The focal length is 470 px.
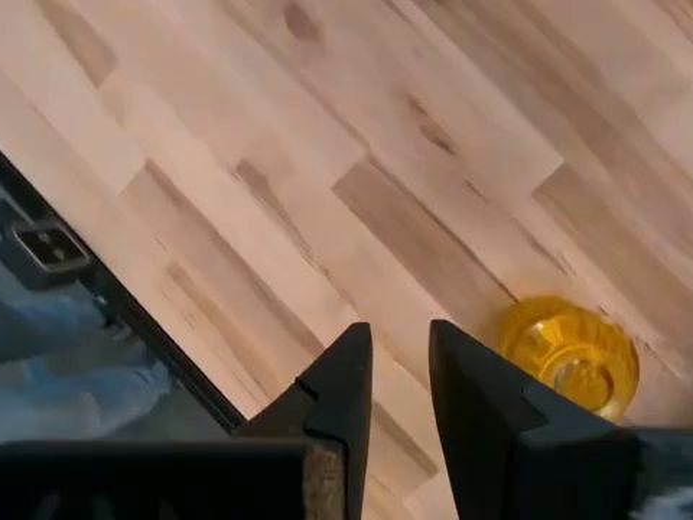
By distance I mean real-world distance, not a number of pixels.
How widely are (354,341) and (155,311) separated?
342 mm

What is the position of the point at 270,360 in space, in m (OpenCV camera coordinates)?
(-0.061, 0.081, 0.379)

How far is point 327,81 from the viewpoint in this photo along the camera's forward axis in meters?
0.342

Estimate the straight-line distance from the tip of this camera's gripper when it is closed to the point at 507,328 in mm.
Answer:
241

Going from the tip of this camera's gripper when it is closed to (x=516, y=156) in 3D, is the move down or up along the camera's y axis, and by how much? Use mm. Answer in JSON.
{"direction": "up", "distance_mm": 90}

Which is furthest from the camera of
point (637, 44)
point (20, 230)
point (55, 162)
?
point (55, 162)

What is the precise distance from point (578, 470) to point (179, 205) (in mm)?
372

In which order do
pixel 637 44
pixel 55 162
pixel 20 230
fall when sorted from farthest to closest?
pixel 55 162 > pixel 20 230 > pixel 637 44

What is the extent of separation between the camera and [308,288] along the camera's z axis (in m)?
0.365

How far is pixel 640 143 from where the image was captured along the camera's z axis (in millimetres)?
308

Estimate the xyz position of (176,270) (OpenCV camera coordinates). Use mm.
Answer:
(-139, 9, 385)

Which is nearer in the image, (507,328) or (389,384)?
(507,328)

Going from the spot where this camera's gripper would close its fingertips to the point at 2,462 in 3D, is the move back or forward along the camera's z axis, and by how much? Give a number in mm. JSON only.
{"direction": "back", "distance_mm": 73}

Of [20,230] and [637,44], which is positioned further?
[20,230]

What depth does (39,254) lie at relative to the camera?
35.2cm

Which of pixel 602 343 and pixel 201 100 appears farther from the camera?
pixel 201 100

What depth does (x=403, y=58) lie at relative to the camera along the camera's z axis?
0.330 meters

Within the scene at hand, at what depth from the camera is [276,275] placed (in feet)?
1.210

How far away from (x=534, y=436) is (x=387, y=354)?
12.06 inches

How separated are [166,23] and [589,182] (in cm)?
33.4

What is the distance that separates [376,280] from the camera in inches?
13.96

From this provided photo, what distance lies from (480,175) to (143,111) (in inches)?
10.44

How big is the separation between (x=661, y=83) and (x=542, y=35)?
0.084 meters

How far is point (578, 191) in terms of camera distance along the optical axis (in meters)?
0.319

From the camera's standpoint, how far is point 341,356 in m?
0.085

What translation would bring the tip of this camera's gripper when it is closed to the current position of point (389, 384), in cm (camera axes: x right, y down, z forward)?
(2.1, 7.8, 25.4)

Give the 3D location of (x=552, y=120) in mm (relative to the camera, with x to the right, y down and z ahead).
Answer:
(141, -95, 317)
